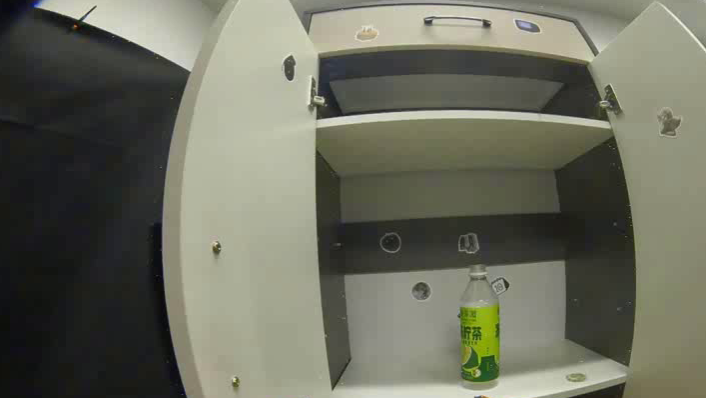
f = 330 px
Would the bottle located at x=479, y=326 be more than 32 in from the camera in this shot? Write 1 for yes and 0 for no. 0
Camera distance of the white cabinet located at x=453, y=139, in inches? Close to 19.3 in.
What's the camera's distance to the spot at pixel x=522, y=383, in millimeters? Around 369 mm.
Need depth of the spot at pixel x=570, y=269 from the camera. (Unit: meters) It's about 0.549 m away.
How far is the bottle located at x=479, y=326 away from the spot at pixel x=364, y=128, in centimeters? Estimated: 35.6 cm.
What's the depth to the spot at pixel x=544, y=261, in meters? It's 0.591 m away.
